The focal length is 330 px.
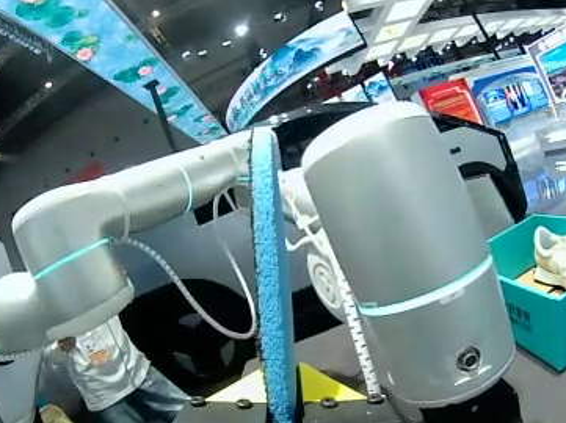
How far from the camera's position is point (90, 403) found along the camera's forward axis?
112.3 cm

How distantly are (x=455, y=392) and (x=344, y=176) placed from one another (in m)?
0.143

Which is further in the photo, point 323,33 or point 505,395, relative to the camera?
point 323,33

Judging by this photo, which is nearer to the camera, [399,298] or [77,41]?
[399,298]

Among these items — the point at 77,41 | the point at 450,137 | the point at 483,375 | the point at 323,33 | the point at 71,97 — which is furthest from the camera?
the point at 323,33

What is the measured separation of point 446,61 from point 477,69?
0.842m

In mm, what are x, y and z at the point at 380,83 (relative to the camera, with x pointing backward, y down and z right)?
(-6302, -2667, 1970)

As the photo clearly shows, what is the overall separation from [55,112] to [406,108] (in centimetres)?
712.9

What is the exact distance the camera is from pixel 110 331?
126.9cm

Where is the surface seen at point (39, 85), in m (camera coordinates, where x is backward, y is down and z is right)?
(-4.620, -2.476, -4.449)

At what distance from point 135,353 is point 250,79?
5.964 meters

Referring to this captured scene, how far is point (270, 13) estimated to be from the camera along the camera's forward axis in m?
5.528

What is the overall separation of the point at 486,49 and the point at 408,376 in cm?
874.9

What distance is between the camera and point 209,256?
106.43 inches

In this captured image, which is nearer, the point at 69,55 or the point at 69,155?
the point at 69,55

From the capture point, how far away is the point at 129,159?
5.686 m

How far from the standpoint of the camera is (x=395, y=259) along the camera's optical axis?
166 mm

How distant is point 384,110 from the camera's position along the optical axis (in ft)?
0.579

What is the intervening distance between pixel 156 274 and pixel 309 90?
5.004 meters

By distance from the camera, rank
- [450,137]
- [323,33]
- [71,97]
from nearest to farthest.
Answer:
[450,137], [71,97], [323,33]

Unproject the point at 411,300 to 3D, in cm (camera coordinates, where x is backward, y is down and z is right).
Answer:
(-16.3, 4.6, 6.9)

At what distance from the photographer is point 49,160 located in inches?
209.57

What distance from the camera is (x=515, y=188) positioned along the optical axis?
2.677 m
